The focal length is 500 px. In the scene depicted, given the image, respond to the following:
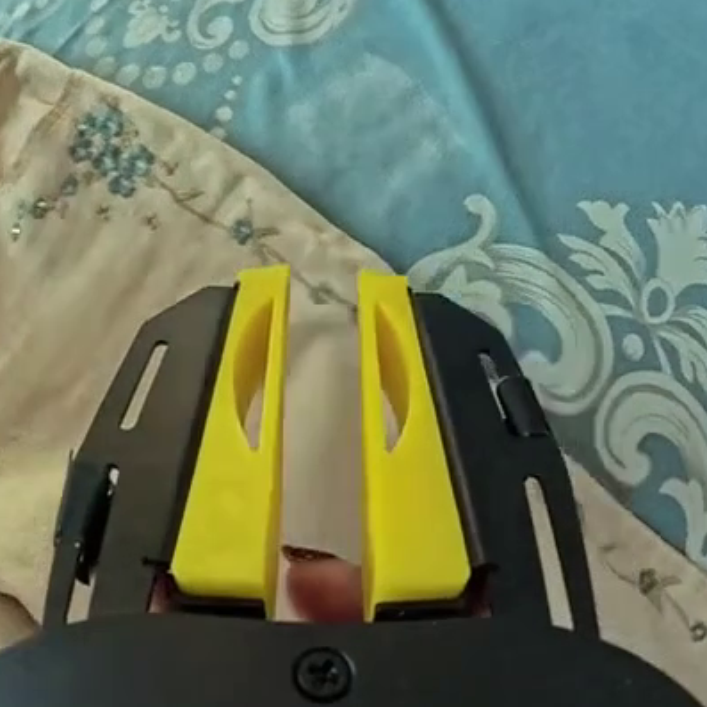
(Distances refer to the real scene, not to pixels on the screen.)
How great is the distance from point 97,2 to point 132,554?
36.7cm

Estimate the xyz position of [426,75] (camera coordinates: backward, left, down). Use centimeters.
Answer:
(-24.3, -4.1, -15.0)

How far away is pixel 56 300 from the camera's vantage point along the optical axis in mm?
233

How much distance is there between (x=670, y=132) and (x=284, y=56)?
0.747 ft

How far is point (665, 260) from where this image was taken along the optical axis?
0.749 ft

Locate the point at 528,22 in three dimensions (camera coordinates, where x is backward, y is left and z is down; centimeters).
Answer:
(-24.3, -10.7, -19.1)

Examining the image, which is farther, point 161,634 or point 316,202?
point 316,202

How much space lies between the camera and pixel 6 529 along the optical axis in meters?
0.202

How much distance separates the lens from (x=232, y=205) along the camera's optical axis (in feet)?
0.764

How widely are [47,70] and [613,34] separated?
0.355m

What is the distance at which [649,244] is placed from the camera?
0.754 ft

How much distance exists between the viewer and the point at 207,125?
24.8 cm

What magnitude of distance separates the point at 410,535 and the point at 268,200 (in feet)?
0.640

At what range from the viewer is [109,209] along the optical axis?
236 millimetres

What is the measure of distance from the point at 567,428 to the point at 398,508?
179 millimetres

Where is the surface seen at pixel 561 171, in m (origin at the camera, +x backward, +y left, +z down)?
(-0.235, -0.110, -0.091)

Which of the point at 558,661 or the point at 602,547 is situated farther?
the point at 602,547

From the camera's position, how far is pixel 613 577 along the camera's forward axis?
21.4 cm

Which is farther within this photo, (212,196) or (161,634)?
(212,196)

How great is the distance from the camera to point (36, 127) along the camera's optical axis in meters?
0.241

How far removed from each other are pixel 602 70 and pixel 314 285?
0.209m
